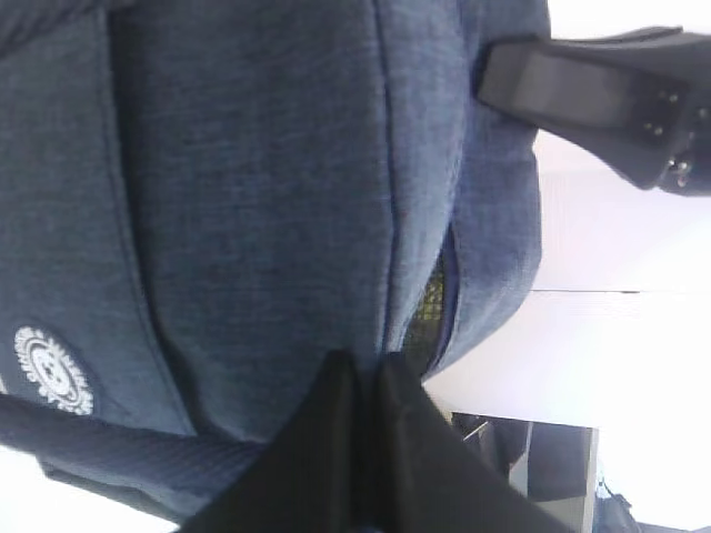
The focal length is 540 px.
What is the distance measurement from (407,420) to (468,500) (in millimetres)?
22

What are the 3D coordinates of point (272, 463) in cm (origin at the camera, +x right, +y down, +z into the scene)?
(-1.1, 3.0, 7.6)

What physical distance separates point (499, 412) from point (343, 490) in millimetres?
1676

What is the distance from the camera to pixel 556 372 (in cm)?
147.8

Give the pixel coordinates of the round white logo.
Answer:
(49, 371)

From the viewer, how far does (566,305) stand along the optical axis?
139.5 centimetres

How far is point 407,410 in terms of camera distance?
0.297 ft

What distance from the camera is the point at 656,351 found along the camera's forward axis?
130.9 cm

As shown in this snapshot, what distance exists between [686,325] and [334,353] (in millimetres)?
1368

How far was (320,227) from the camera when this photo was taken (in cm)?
11.4

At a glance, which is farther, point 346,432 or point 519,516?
point 346,432

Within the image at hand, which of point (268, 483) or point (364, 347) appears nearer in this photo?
point (268, 483)

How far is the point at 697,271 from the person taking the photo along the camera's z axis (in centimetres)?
121.2

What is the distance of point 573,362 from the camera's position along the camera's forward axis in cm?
143.8

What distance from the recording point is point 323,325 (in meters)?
0.12

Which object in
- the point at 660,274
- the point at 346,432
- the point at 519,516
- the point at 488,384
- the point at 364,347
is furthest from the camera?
the point at 488,384

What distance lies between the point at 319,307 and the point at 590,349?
1438 mm

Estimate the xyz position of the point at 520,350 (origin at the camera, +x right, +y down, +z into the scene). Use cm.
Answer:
(45.5, 28.2, 151.5)
